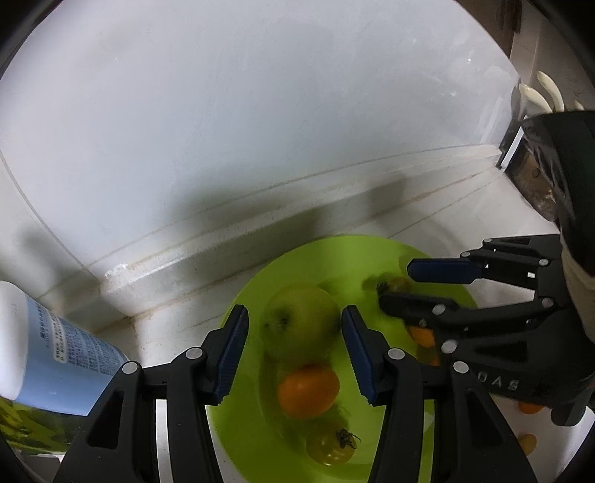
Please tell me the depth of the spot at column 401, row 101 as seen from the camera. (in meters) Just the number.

0.142

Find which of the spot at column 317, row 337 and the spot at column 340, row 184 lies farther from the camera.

spot at column 340, row 184

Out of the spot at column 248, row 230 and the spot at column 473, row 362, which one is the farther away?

spot at column 248, row 230

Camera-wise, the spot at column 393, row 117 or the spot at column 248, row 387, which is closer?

spot at column 248, row 387

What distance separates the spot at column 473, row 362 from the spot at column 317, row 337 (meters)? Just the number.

0.071

